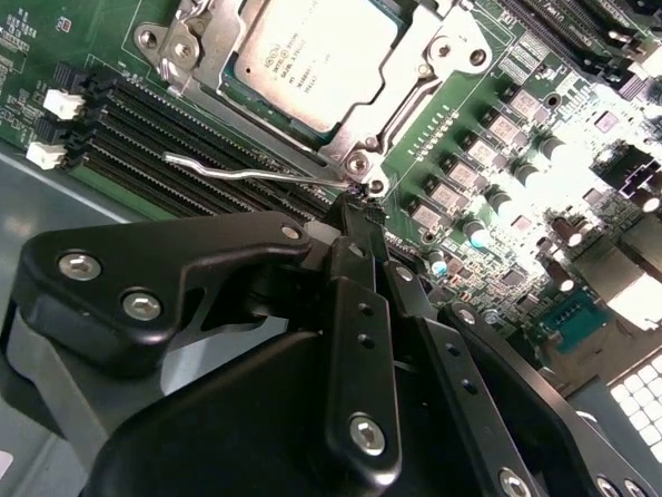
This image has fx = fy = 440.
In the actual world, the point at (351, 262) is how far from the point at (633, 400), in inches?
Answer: ~5.1 in
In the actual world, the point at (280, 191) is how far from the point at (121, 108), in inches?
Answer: ~2.5 in
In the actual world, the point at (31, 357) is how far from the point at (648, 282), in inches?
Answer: ~7.3 in
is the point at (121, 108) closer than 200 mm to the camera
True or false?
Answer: true
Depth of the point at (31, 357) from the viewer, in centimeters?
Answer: ~7.1 cm
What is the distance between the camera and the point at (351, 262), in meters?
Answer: ~0.115 m
